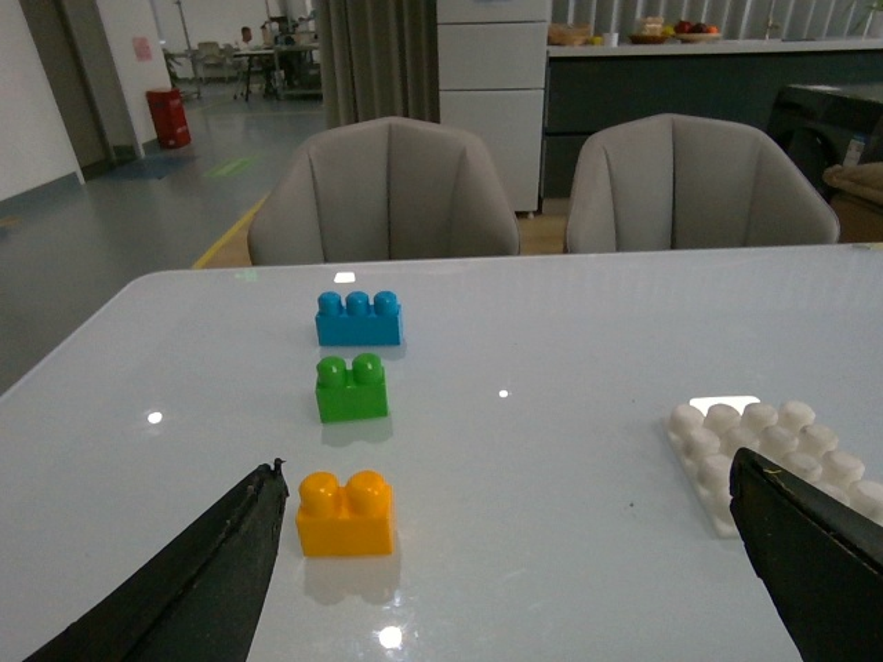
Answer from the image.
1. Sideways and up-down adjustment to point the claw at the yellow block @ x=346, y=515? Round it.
7 cm to the left and 22 cm down.
